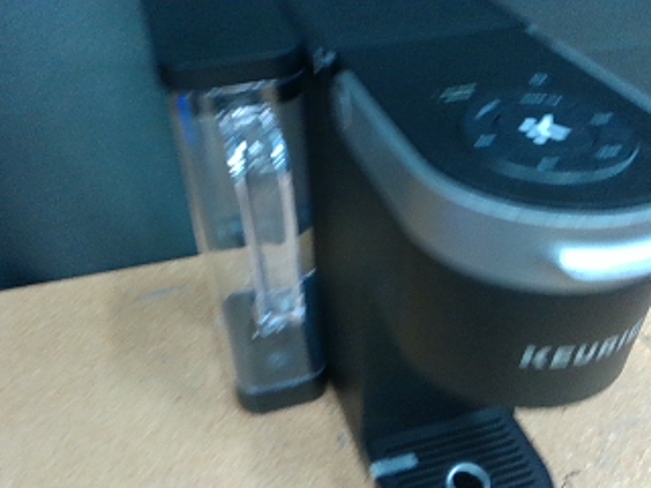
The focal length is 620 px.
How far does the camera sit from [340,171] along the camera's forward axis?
32.5cm

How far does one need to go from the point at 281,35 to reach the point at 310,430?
0.305 metres

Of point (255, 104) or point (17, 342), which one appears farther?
point (17, 342)

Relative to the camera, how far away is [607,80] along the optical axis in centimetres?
28.4

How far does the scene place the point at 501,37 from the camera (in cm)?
32.5

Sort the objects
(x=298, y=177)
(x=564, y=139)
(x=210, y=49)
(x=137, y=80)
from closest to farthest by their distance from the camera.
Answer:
(x=564, y=139) → (x=210, y=49) → (x=298, y=177) → (x=137, y=80)

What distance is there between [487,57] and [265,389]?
0.997 ft

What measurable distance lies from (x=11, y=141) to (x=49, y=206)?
0.073 metres

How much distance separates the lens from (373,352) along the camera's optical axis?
0.383 m

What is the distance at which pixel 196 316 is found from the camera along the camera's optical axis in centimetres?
58.9

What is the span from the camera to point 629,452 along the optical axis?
0.476 meters

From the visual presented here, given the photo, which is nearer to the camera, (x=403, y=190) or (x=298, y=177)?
(x=403, y=190)

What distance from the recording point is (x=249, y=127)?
0.319 metres

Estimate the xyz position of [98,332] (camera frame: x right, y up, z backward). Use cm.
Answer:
(-21.7, -8.2, -57.5)

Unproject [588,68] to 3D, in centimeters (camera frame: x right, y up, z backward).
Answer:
(11.9, 8.2, -29.4)

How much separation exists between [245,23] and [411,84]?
113mm

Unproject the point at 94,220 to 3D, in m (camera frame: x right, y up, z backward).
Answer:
(-0.235, 0.022, -0.610)

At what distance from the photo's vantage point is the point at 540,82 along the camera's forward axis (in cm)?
28.3

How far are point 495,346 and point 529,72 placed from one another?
13.0 centimetres

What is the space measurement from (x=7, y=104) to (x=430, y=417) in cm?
42.1

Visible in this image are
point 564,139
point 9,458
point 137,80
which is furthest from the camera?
point 137,80

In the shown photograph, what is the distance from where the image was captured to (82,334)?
573mm
